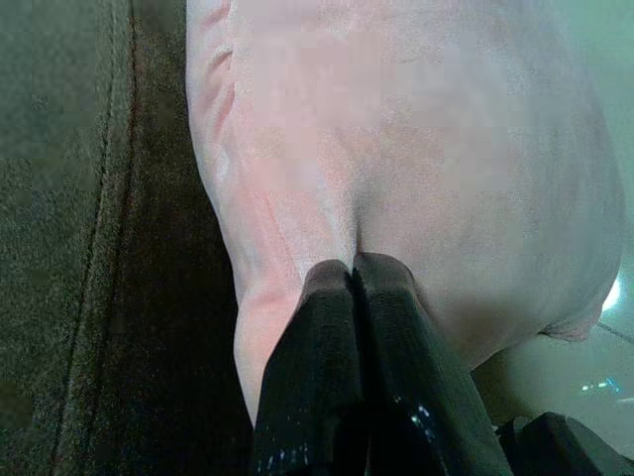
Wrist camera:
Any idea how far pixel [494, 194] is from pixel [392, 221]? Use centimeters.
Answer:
3.7
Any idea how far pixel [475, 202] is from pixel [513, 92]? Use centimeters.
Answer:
4.6
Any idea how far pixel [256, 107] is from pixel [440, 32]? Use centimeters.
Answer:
6.5
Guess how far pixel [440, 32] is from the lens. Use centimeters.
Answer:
13.1
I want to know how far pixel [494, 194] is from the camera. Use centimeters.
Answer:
12.5
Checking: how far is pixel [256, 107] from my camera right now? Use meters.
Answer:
0.135
